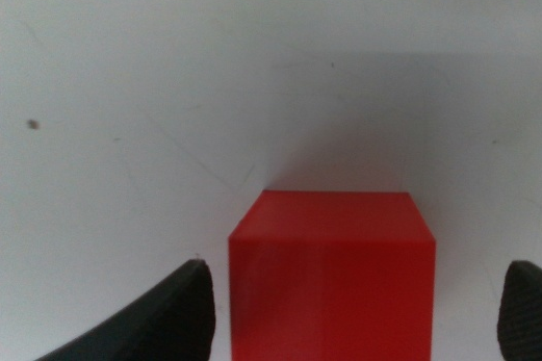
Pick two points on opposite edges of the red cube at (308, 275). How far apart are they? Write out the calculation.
True span ≈ 4.7 cm
Opposite edges: (230, 275), (433, 275)
Apparent span = 433 - 230 = 203 px
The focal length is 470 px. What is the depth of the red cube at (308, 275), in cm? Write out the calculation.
Depth = focal length × true span / apparent span = 470 × 4.7 / 203 = 10.9 cm
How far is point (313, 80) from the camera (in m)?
0.150
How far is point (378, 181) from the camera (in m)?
0.155
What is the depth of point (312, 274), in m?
0.106
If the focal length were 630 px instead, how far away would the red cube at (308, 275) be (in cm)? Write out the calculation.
Depth = focal length × true span / apparent span = 630 × 4.7 / 203 = 14.6 cm
